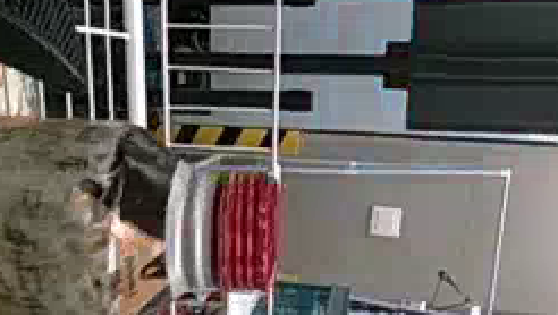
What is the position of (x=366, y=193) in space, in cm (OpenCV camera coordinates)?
(36.1, 15.4, 203.5)

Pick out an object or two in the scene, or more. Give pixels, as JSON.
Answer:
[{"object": "red-capped bottle", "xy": [21, 225]}]

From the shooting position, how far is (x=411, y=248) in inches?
79.49

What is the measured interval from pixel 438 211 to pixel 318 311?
2.845 feet

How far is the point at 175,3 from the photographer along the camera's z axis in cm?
156.4

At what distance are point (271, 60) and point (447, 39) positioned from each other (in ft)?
1.444

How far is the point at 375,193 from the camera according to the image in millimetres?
2025

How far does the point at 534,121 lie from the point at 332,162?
34.14 inches

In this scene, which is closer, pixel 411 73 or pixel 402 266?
pixel 411 73

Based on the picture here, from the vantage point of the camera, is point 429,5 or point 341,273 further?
point 341,273

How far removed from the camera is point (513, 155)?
1898mm

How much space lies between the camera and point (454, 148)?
6.380ft

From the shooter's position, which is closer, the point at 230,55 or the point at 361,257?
the point at 230,55

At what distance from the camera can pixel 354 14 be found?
1948mm

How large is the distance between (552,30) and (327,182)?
1058 mm

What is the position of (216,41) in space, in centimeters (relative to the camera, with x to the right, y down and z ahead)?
(-26.7, -48.9, 214.5)

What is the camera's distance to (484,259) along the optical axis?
195.5 centimetres

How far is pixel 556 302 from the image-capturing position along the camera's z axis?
6.357ft
